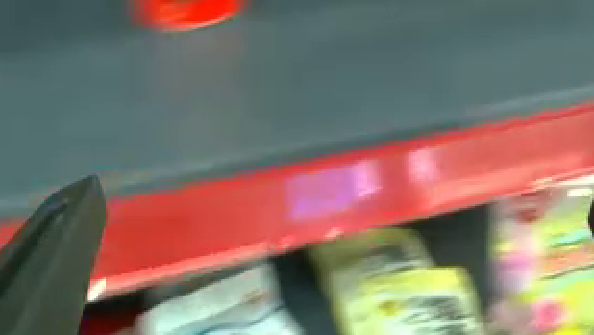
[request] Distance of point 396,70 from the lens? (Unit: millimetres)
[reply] Its depth is about 351 millimetres.
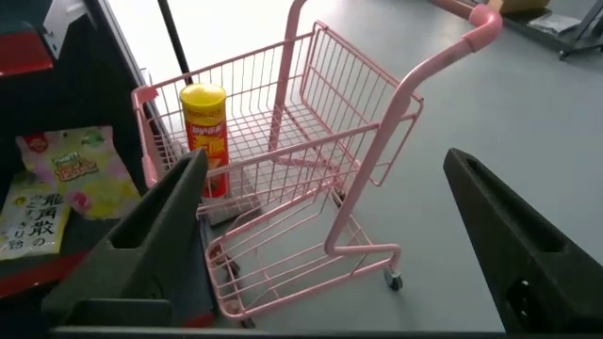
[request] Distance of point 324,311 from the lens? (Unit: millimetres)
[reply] Its depth is about 1022 millimetres.
